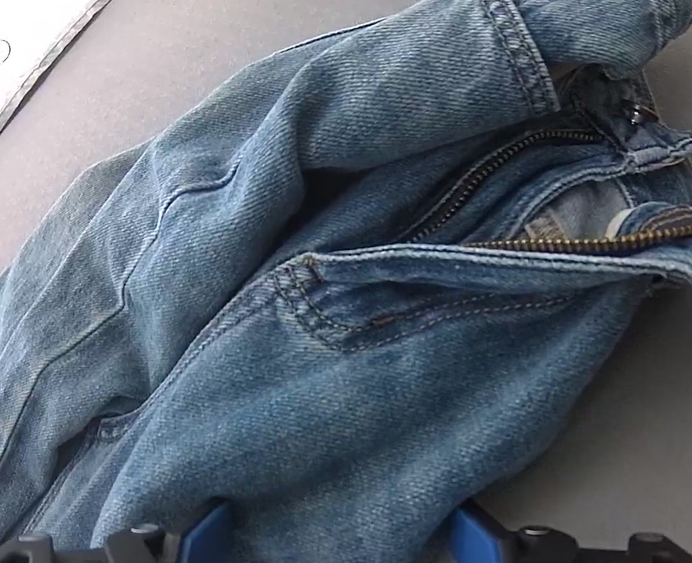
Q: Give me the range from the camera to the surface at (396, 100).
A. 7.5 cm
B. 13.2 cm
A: B
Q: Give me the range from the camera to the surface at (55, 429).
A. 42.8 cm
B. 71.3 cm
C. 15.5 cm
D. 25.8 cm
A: C
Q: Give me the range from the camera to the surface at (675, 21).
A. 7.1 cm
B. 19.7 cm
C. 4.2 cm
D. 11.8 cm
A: D
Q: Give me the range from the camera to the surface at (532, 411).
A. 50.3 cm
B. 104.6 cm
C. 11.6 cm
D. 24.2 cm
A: C
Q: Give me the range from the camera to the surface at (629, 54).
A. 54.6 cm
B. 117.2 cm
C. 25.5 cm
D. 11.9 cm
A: D
